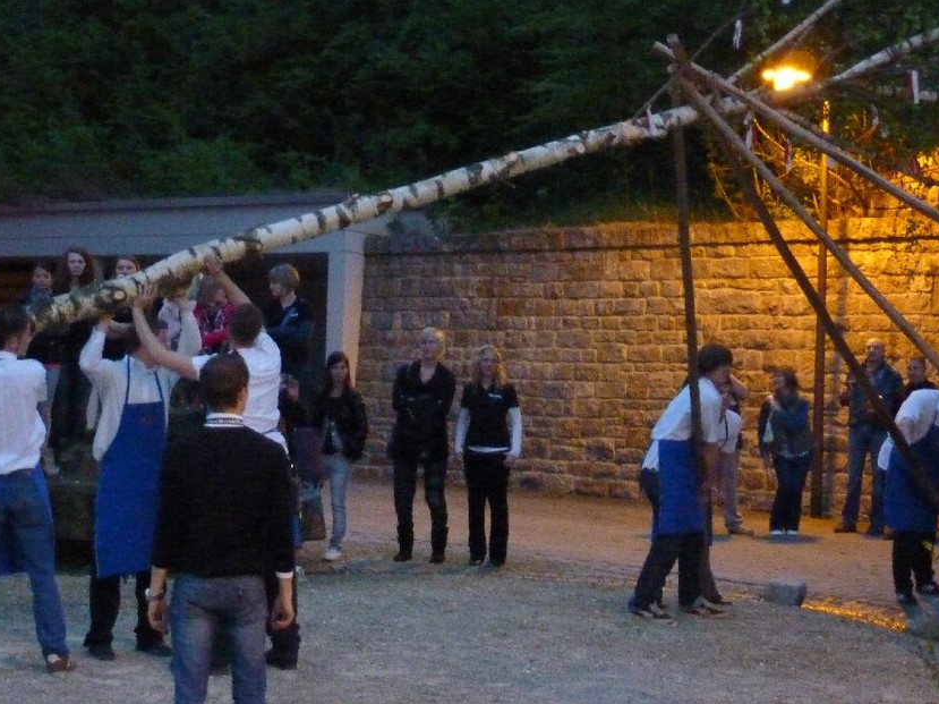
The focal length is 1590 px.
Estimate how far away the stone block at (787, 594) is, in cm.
1112.5
